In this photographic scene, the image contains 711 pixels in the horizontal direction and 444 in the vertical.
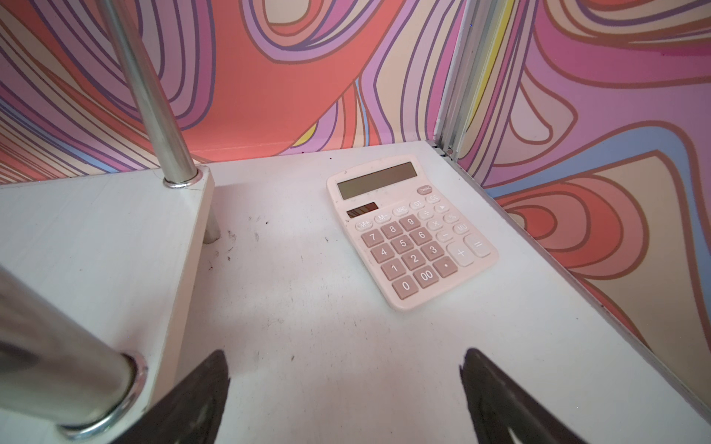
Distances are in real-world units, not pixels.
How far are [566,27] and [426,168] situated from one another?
19.3 centimetres

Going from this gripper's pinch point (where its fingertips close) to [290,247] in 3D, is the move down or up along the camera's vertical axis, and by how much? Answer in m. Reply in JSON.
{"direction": "up", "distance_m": 0.026}

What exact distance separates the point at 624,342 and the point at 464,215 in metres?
0.16

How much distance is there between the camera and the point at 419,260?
0.743 feet

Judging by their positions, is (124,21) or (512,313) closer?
(124,21)

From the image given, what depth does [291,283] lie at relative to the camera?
0.736 ft

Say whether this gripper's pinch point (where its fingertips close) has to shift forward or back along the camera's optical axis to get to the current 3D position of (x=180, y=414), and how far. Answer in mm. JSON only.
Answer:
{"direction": "back", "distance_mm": 27}

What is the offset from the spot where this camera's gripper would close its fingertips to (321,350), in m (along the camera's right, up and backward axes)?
(-0.017, -0.038, -0.089)

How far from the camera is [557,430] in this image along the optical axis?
59 mm

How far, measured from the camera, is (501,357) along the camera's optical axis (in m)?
0.18

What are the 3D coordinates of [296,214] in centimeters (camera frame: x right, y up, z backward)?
(-5.5, 0.8, -29.3)

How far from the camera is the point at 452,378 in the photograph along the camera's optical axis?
0.17m

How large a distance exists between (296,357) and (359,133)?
34.9 centimetres

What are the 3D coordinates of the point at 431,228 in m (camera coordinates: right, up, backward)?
(0.090, -0.007, -0.253)

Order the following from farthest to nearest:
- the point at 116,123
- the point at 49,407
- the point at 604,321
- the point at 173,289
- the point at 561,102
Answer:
the point at 116,123 > the point at 561,102 > the point at 604,321 > the point at 173,289 > the point at 49,407

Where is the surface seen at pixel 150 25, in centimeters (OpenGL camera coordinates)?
(-23.6, 22.5, -30.5)

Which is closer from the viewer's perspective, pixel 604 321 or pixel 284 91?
pixel 604 321

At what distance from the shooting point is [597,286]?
255 millimetres

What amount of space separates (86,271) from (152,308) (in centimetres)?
6.0

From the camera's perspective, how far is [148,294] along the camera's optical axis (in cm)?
14.3

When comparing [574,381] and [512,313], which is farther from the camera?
[512,313]

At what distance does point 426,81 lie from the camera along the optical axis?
1.323ft

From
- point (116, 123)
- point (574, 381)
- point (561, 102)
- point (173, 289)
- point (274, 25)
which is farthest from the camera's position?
point (116, 123)

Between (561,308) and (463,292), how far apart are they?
0.258 feet

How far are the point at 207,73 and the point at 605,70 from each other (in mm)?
448

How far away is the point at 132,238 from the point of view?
0.576 ft

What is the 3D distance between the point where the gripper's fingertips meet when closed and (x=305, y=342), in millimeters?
103
